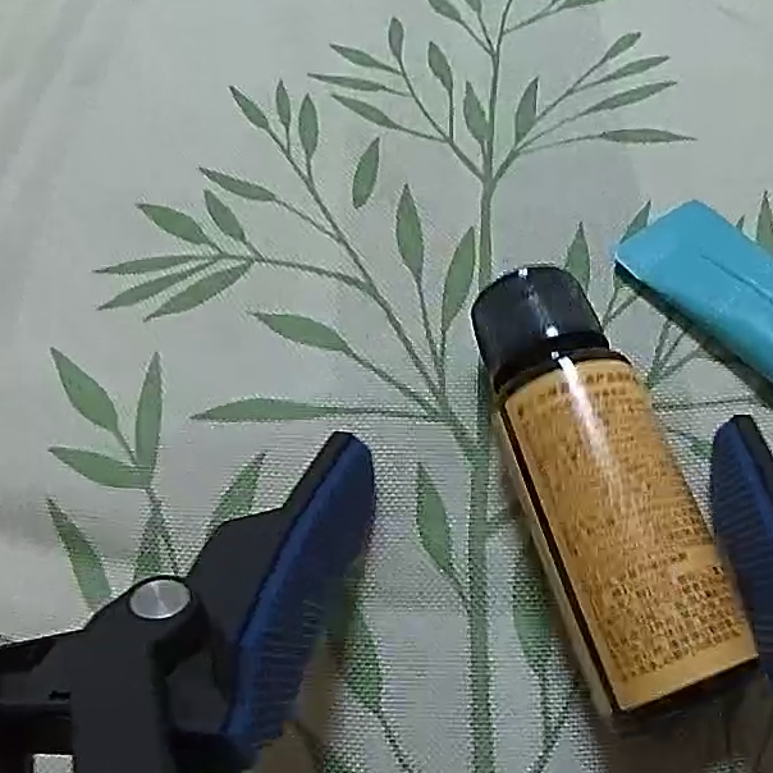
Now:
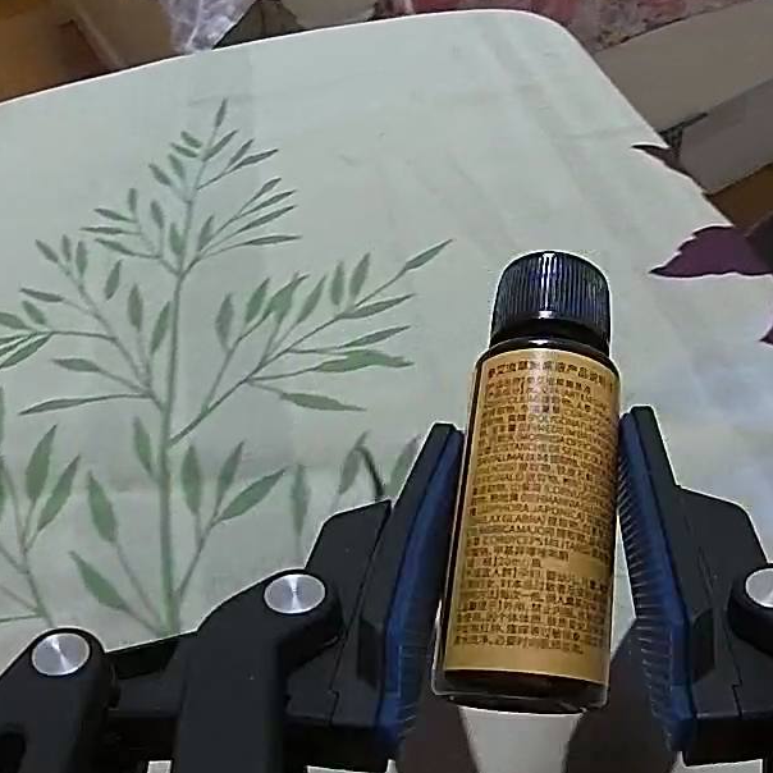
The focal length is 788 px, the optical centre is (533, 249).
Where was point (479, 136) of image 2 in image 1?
out of view
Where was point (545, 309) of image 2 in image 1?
moved
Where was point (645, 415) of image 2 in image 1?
moved
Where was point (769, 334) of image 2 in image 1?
out of view
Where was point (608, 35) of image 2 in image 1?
out of view
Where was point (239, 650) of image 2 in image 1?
on the gripper
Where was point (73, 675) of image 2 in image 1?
on the gripper
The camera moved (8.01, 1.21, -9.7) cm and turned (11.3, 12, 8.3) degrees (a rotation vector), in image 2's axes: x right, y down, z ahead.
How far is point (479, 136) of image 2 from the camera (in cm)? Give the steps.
Same point in image 1: out of view, so can't triangulate
Estimated depth ~ 32.6 cm
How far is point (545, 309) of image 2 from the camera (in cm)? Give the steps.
Same point in image 1: it moved, so can't triangulate
Estimated depth ~ 11.9 cm
